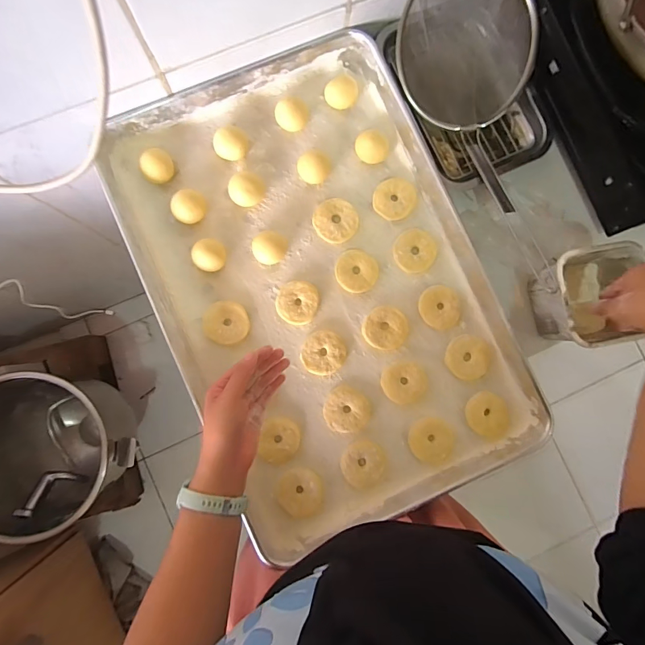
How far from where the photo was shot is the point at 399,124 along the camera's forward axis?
1.748ft

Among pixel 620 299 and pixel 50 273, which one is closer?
pixel 620 299

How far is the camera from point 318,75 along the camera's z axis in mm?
558

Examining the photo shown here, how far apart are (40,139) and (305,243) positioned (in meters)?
0.348

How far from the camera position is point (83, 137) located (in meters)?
0.509

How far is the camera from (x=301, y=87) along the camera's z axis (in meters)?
0.560

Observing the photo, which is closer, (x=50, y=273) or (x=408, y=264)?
(x=408, y=264)

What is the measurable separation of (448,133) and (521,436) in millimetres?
429

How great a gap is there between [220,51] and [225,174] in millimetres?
141

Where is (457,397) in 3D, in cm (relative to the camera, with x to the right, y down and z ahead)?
(18.6, 10.3, 53.8)

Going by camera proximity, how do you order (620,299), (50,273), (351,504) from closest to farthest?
(620,299) → (351,504) → (50,273)

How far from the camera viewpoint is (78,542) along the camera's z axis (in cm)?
113.7

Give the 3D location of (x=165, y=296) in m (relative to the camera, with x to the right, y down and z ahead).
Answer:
(-0.201, -0.033, 0.502)

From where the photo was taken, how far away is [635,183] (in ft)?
1.581

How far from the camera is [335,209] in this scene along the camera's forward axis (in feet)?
1.778

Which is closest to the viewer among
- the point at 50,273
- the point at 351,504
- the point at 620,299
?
the point at 620,299

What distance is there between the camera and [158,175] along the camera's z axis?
518 mm

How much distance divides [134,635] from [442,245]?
0.537 metres

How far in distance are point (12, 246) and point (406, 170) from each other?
769mm

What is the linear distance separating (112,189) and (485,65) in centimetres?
53.9

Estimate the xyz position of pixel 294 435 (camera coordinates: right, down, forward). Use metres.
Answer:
(-0.037, 0.150, 0.520)

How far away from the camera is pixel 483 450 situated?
0.522m
